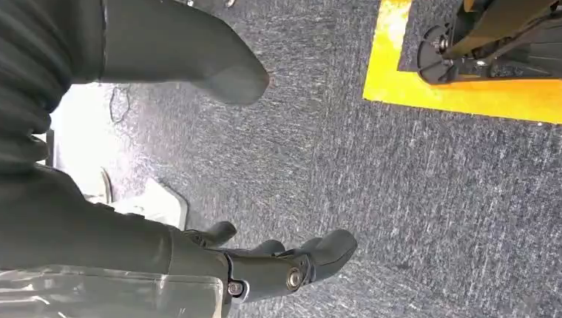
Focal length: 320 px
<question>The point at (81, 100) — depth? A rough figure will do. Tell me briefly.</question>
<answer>Looks like 1850 millimeters.</answer>
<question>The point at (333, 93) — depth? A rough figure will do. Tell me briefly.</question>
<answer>Looks like 663 millimeters.</answer>
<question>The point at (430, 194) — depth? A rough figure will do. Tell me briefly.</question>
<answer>Looks like 539 millimeters.</answer>
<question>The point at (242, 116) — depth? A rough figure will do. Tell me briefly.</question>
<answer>Looks like 865 millimeters.</answer>
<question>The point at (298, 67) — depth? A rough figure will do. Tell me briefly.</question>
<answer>Looks like 725 millimeters.</answer>
